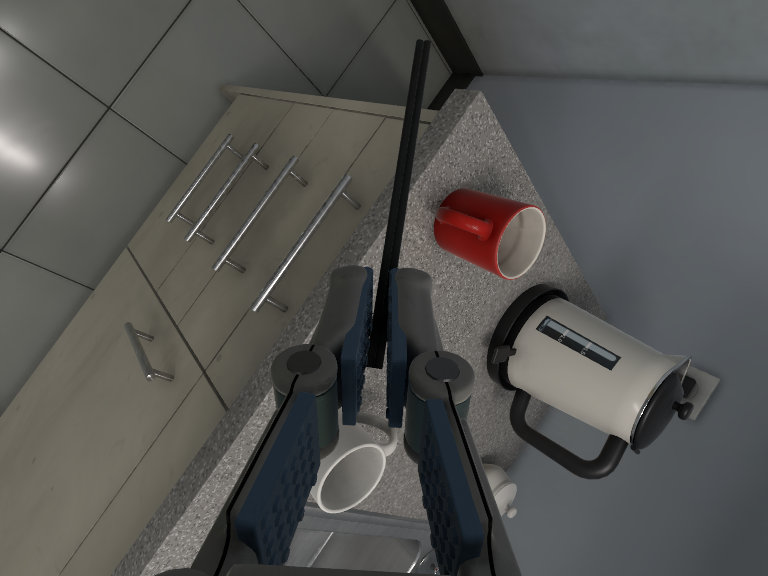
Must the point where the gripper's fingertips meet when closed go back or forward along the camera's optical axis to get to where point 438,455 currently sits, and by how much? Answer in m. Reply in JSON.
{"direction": "back", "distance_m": 0.052}

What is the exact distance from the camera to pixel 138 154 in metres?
1.099

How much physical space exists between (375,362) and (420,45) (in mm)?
123

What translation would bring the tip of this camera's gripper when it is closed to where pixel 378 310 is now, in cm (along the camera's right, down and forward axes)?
(0.0, -0.3, 1.7)

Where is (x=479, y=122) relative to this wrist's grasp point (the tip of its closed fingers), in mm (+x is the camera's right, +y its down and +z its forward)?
(107, -193, 355)

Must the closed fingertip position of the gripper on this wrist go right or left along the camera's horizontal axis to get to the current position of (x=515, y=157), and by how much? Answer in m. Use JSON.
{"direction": "right", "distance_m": 0.163}

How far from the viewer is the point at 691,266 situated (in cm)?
86.2

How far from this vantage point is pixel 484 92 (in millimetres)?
1453

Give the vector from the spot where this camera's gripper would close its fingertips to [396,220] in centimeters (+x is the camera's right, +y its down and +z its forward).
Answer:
(0.6, -3.5, 2.4)

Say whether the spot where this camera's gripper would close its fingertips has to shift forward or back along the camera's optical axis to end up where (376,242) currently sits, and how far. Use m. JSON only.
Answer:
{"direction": "forward", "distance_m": 0.330}

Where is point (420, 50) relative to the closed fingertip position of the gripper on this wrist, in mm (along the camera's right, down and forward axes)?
(16, -103, 37)

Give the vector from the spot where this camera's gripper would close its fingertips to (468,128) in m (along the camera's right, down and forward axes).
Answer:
(0.093, -0.184, 0.348)

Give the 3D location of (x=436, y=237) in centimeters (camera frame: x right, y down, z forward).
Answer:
(6.0, -5.7, 50.7)

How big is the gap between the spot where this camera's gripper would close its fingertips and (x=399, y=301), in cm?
1.5

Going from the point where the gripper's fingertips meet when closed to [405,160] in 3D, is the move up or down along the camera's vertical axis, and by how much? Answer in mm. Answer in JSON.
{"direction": "up", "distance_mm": 58}

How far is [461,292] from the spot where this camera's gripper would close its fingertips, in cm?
46.0

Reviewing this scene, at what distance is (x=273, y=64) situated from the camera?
1.211 meters

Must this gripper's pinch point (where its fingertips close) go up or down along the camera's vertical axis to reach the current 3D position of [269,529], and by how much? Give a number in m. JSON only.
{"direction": "down", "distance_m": 0.030}
